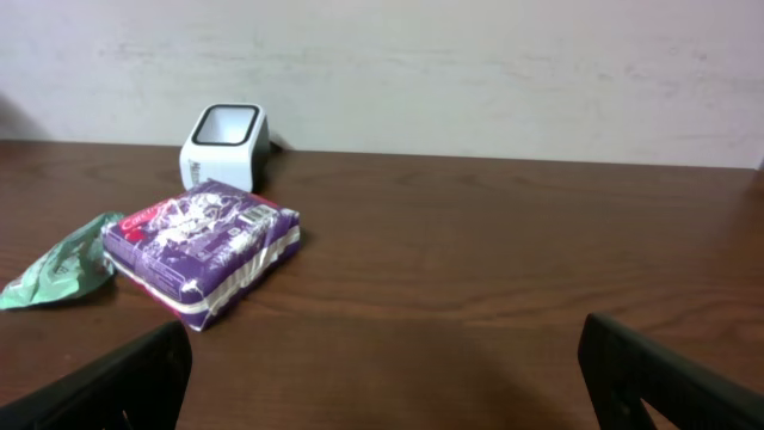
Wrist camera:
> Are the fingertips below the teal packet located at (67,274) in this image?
Yes.
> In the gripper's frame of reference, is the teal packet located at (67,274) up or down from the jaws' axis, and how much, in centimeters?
9.7 cm down.
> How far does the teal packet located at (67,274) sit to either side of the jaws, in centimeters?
24.5 cm left.
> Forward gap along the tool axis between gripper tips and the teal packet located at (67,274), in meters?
0.180 m.
